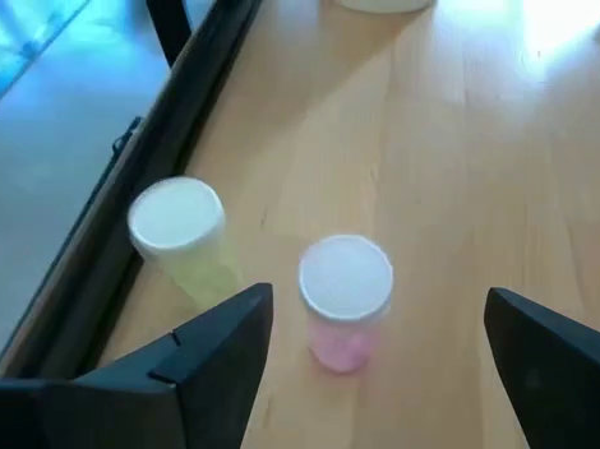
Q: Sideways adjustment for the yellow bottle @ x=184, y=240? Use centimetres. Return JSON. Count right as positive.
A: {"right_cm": -5.7}
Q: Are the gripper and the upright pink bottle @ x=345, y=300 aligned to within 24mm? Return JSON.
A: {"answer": true}
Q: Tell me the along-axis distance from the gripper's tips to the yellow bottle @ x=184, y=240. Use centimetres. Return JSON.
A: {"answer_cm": 1.8}
